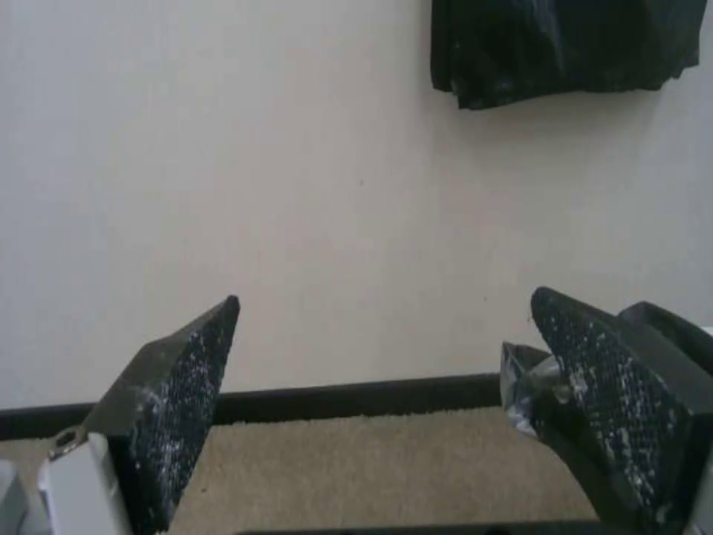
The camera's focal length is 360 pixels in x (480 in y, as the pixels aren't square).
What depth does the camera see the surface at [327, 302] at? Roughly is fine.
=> 577 millimetres.
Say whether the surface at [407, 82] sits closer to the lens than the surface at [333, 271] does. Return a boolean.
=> True
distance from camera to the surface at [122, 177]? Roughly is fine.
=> 489 millimetres.
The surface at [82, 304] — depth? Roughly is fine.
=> 572 millimetres.
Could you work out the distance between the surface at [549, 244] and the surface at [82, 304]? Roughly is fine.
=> 734 millimetres.
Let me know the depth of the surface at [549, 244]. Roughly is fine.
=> 541 millimetres.
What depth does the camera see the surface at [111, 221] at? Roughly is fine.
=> 515 millimetres.
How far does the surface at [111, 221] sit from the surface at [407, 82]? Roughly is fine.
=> 440 millimetres.
